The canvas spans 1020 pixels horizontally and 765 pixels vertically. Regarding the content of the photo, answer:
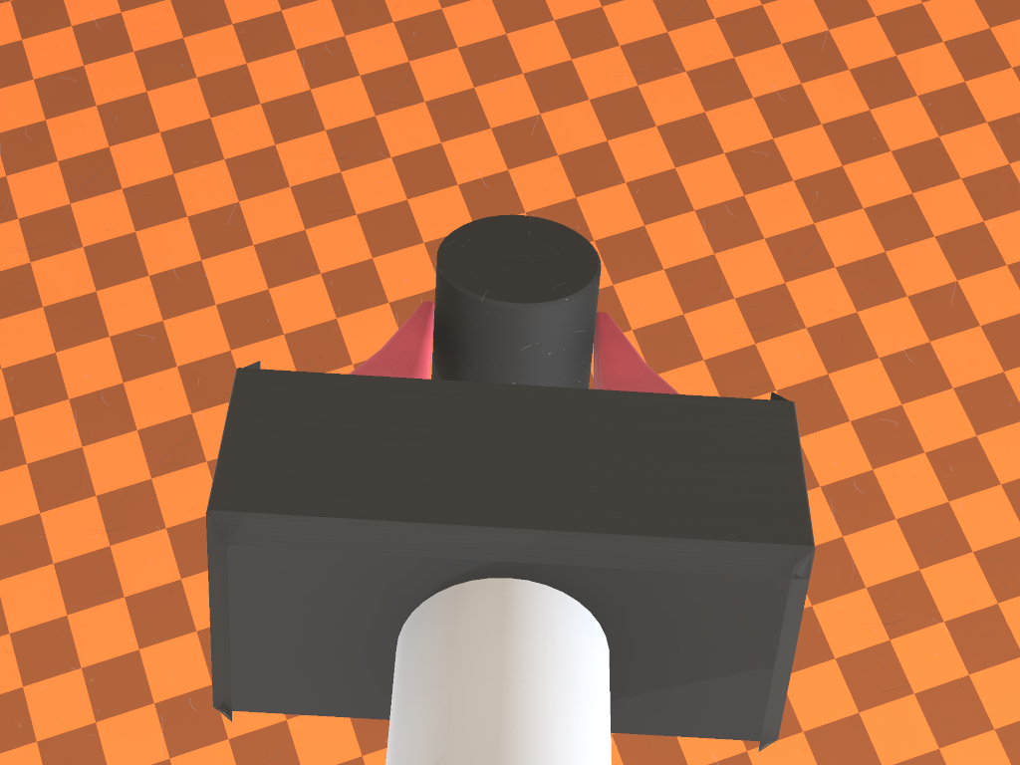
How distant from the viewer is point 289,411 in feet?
1.515

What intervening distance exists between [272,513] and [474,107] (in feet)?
4.331

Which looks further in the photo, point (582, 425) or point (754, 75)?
point (754, 75)

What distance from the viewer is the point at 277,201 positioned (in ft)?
5.541

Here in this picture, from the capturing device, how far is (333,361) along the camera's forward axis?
162.3cm

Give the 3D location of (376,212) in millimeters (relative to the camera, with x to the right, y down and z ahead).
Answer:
(-107, -136, 1684)

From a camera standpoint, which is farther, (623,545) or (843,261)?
(843,261)

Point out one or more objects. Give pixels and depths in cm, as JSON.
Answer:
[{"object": "cylinder", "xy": [515, 304], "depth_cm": 51.7}]

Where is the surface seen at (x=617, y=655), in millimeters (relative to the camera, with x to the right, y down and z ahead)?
(23, 59, 450)

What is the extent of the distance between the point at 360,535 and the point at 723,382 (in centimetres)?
119.5

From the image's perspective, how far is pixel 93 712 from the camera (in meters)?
1.494

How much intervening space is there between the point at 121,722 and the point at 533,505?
1.107 meters

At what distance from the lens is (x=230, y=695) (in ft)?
1.510

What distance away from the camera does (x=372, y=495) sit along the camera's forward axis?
441 mm

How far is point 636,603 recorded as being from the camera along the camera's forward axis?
0.441 metres

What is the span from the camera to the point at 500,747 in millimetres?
396

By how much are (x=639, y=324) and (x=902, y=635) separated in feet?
1.033
